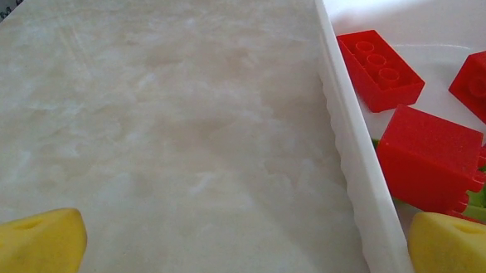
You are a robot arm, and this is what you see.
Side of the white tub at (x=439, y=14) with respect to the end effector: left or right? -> right
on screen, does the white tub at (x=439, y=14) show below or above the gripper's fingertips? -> above
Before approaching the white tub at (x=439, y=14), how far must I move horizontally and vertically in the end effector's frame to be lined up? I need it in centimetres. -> right 14.6, up 2.9
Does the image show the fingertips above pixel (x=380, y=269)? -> yes
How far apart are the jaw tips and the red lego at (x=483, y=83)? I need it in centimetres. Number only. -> 19.4
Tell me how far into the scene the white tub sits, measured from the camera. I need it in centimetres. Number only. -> 24.3
